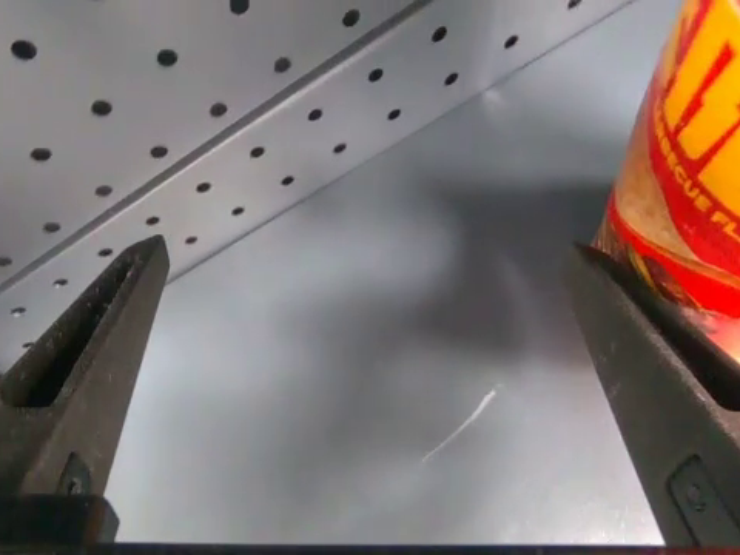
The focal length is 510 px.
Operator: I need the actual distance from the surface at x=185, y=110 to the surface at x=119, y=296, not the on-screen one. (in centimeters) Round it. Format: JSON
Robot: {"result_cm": 8}
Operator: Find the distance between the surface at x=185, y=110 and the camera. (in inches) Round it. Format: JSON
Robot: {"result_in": 6}
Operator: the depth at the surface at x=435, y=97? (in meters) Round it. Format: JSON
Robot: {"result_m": 0.20}
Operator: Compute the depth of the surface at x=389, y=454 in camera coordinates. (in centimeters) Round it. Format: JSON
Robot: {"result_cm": 18}
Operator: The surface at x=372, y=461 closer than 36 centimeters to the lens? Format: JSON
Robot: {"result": true}
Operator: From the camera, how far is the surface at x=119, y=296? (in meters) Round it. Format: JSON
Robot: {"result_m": 0.10}
